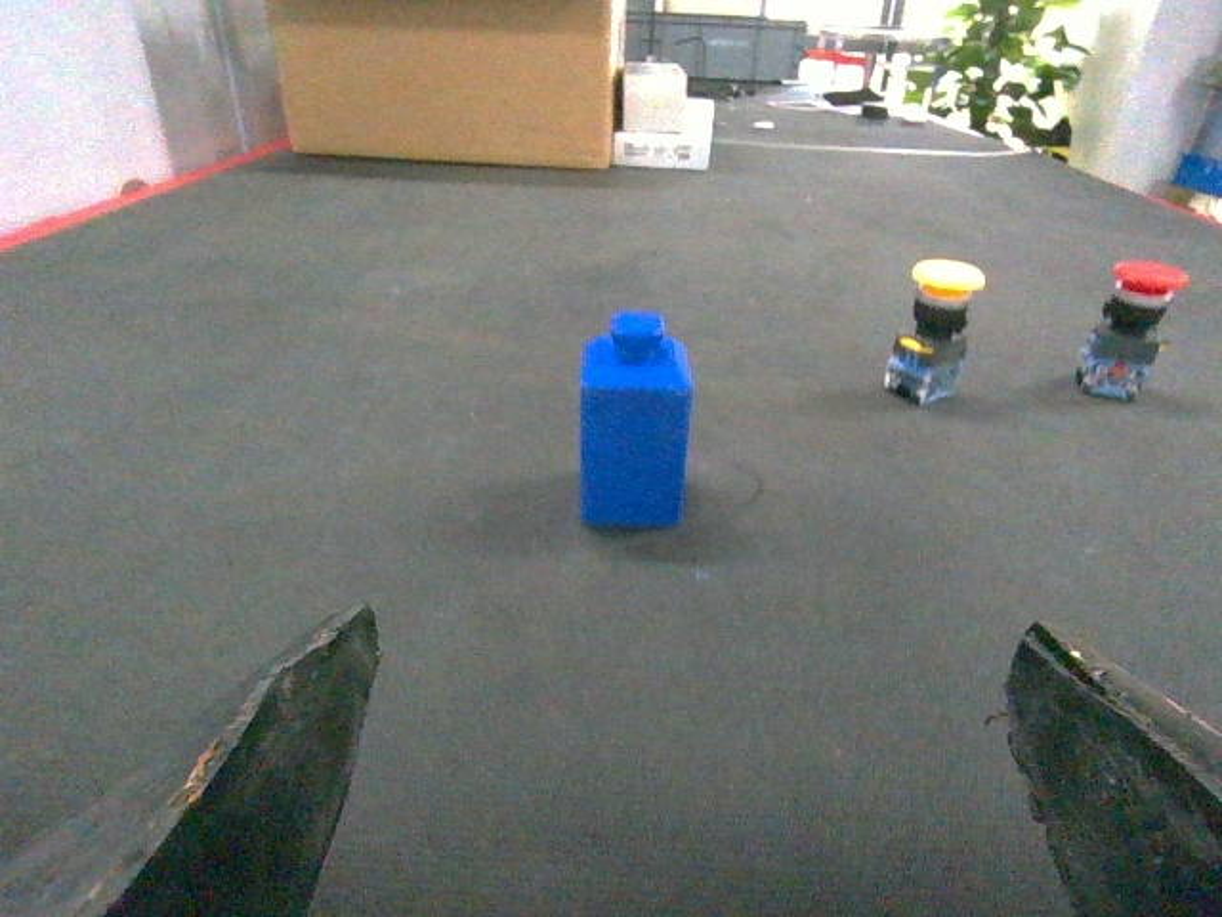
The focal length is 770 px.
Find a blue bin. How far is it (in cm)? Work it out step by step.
Location: (634, 367)
Opposite edges: (636, 312), (636, 528)
Size in pixels = 528 - 312 = 216 px
Real size ≈ 9.8 cm
Distance from the camera = focal length · real size / size in pixels = 770 · 9.8 / 216 = 34.9 cm
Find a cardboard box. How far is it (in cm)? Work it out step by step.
Location: (638, 148)
Opposite edges: (615, 134), (711, 134)
Size in pixels = 711 - 615 = 96 px
Real size ≈ 15.0 cm
Distance from the camera = focal length · real size / size in pixels = 770 · 15.0 / 96 = 120.3 cm
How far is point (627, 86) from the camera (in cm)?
110.1
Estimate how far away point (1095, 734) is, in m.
0.082
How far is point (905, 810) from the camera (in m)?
0.245
